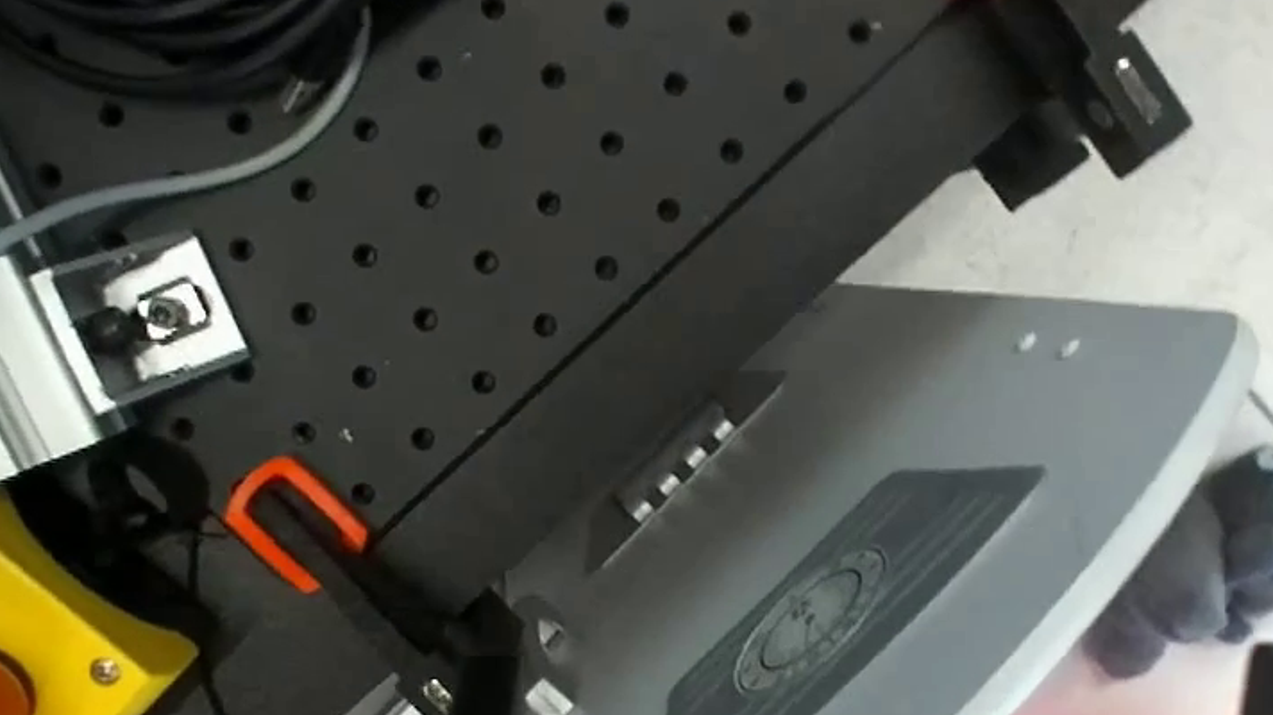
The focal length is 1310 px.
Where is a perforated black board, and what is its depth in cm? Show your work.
Location: (592, 93)
Edge pixels: (399, 24), (638, 290)
Size in pixels = sqrt((638 - 399)^2 + (290 - 24)^2) = 358 px
True size: about 10.1 cm
Depth = focal length * true size / size in pixels = 1310 * 10.1 / 358 = 37.0 cm
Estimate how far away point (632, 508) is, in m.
0.637
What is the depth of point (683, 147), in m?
0.389
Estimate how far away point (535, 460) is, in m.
0.418
